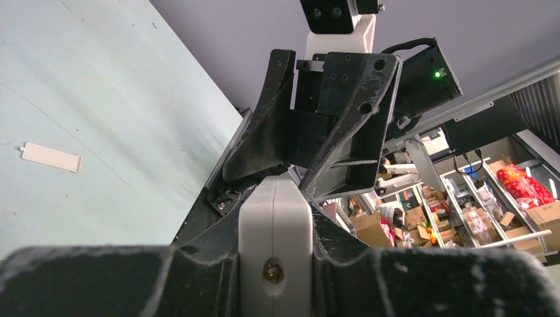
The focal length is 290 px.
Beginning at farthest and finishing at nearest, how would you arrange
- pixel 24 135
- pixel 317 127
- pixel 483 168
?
pixel 483 168
pixel 24 135
pixel 317 127

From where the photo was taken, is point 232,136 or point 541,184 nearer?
point 232,136

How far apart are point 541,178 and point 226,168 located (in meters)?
4.838

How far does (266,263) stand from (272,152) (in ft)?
0.583

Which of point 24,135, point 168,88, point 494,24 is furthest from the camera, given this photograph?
point 494,24

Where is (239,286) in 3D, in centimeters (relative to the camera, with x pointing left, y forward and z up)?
(1.1, 7.1, -3.2)

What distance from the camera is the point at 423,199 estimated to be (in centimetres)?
431.1

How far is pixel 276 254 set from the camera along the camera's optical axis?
0.071 metres

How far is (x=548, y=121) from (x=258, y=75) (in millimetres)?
4493

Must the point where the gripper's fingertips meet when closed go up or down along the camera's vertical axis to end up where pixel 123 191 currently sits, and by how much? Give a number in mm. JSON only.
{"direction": "down", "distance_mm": 31}

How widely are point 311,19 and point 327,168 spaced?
0.133m

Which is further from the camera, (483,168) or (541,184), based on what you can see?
(483,168)

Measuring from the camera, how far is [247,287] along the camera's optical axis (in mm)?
71

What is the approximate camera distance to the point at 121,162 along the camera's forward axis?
0.445 metres

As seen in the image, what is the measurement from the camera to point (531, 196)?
11.363 feet

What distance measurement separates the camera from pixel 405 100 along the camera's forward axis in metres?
0.272

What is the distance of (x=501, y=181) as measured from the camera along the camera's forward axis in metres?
3.752

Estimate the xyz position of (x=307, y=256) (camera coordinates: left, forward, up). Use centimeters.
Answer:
(-0.6, 7.1, -2.4)

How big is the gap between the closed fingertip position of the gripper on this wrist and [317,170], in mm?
38

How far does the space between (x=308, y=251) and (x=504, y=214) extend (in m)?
4.507

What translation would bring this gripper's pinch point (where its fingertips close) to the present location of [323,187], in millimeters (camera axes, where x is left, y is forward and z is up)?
(-29, 40, 0)

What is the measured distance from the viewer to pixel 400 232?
3705 mm

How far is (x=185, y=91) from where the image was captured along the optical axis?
0.660 metres

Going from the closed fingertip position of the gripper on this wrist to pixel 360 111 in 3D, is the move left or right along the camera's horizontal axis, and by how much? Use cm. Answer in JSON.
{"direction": "right", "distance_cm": 5.5}

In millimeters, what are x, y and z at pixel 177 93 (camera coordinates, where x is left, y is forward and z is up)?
(233, 632, 146)

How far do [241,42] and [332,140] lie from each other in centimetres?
67.2

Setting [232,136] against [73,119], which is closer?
[73,119]
